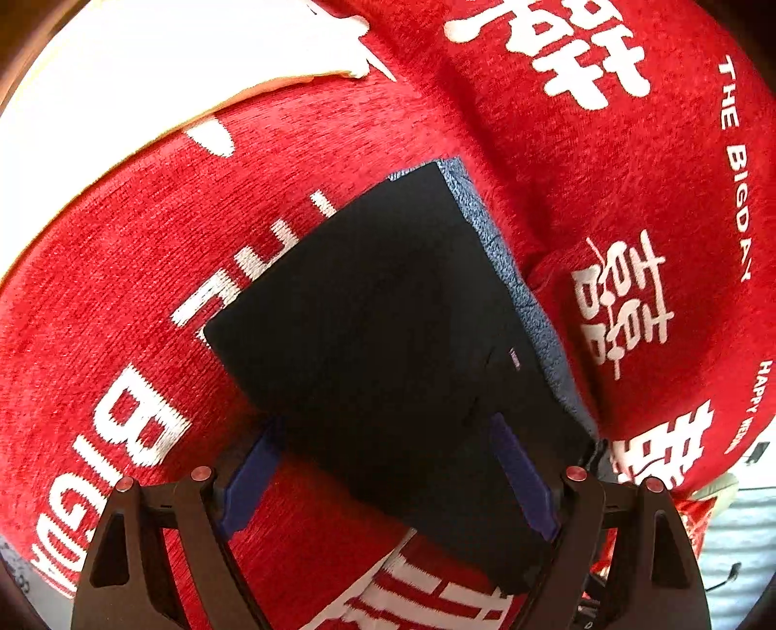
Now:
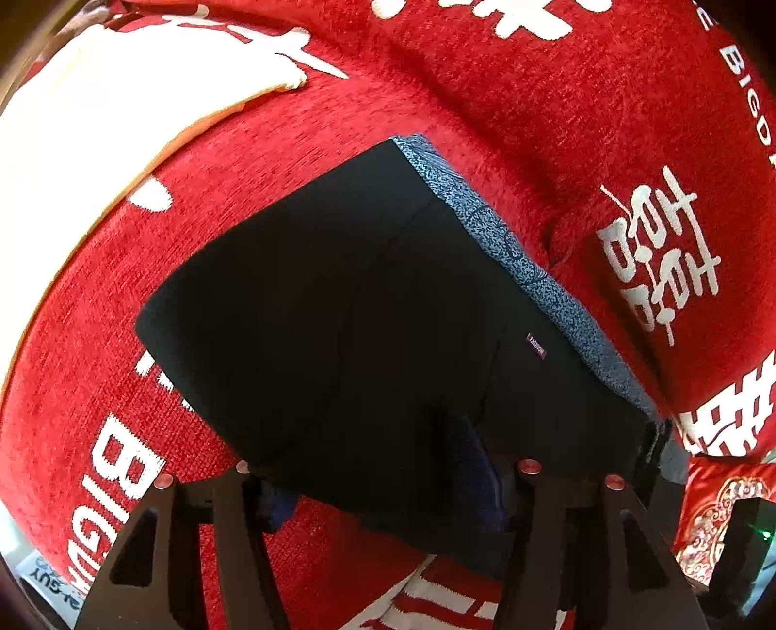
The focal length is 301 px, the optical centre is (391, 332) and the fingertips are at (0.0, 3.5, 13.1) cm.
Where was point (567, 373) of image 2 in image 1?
[535, 386]
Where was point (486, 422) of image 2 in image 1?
[476, 421]
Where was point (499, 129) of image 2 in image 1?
[515, 167]
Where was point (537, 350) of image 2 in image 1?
[514, 363]
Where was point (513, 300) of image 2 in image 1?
[507, 317]
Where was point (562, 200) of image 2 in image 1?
[552, 240]
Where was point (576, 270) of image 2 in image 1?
[546, 300]
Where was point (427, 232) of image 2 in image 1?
[452, 248]
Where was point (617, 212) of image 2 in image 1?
[594, 259]
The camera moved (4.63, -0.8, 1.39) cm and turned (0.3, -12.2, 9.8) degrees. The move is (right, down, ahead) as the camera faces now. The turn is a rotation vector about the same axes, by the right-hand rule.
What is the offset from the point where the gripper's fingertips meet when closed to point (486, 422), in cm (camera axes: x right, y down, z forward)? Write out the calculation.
Same point in image 1: (476, 421)
Lens distortion: small
Corrected for the turn = (476, 421) rotated by (-0.3, 12.2, -9.8) degrees = (567, 408)
Shift in x = 567 − 486 = 81 px
Pixels from centre = 567 − 391 = 176 px
Depth = (focal length × move right − pixels from centre × move ahead) ÷ shift = (301 × 4.63 − 176 × 1.39) ÷ 81 = (1393.63 − 244.64) ÷ 81 = 1148.99 ÷ 81 = 14.2 cm
Right of the camera ≈ 4.7 cm
Down from the camera ≈ 4.5 cm
Offset = (right, down, depth) − fingertips = (4.7, 4.5, 14.2) − (0.0, 3.5, 13.1) = (4.7, 1.0, 1.1) cm
Is that point where the fingertips would close? maybe
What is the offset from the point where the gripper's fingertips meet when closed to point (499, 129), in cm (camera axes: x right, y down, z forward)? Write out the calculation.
Same point in image 1: (515, 167)
Lens distortion: too large to triangulate
Depth ≈ 19.6 cm
Right of the camera ≈ 8.9 cm
Down from the camera ≈ -16.9 cm
Offset = (right, down, depth) − fingertips = (8.9, -16.9, 19.6) − (0.0, 3.5, 13.1) = (8.9, -20.4, 6.5) cm
Is that point where the fingertips would close? no
